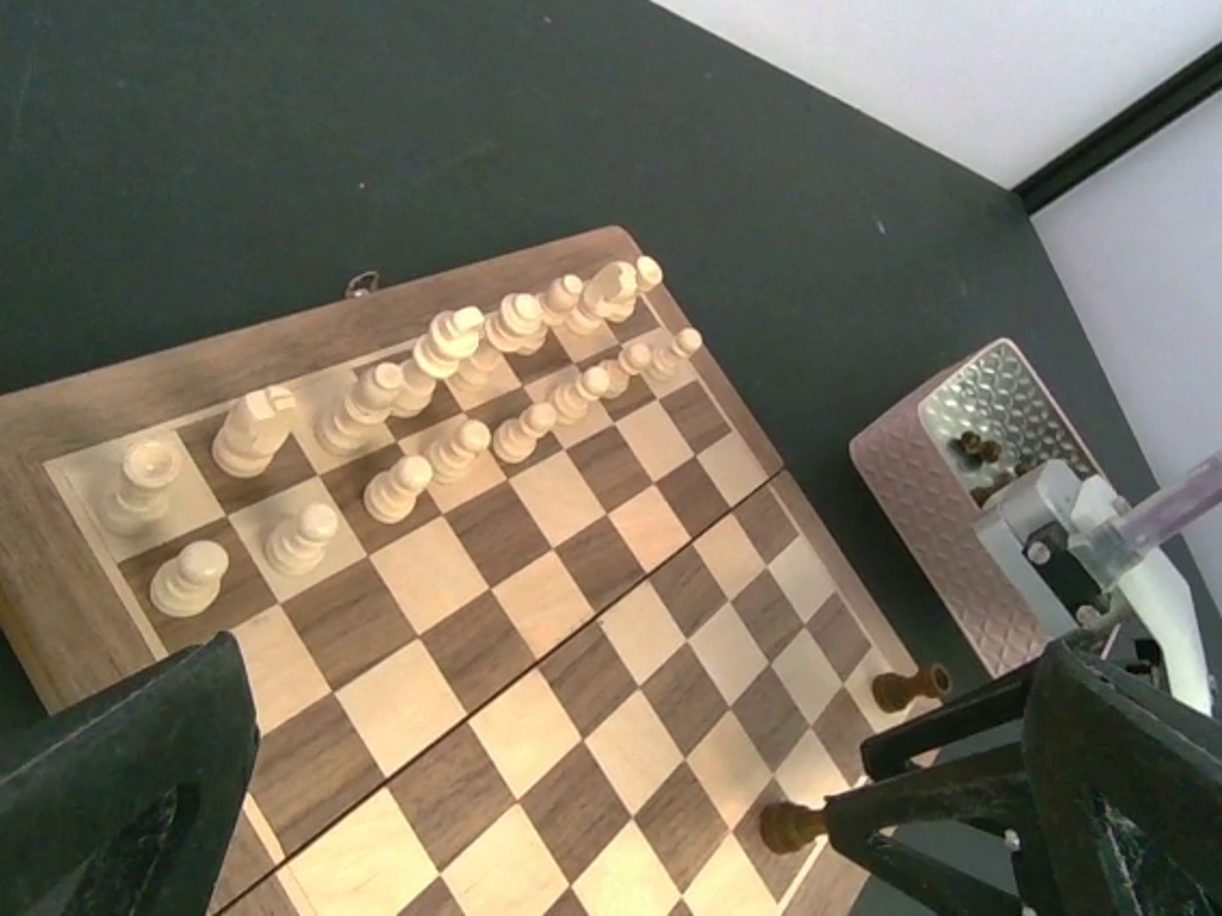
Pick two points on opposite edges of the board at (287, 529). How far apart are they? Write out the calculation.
Actual size ≈ 21.9 cm
Opposite edges: (42, 691), (578, 337)
Apparent size = √((578 - 42)² + (691 - 337)²) = 642 px
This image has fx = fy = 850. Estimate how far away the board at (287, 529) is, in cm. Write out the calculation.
Distance from the camera = focal length · actual size / apparent size = 850 · 21.9 / 642 = 29.0 cm
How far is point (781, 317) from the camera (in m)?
0.508
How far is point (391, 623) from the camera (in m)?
0.256
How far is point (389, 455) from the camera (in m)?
0.283
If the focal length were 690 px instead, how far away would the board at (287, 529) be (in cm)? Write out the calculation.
Distance from the camera = focal length · actual size / apparent size = 690 · 21.9 / 642 = 23.5 cm
